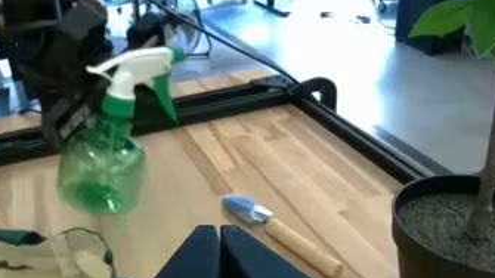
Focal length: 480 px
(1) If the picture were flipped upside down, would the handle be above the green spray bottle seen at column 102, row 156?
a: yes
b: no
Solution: a
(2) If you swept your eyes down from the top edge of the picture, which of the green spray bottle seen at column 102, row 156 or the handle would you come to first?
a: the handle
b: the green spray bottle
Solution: b
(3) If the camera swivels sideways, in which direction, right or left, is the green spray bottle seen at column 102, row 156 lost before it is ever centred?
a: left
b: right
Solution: b
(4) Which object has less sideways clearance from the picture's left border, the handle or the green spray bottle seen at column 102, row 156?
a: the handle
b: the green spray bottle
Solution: b
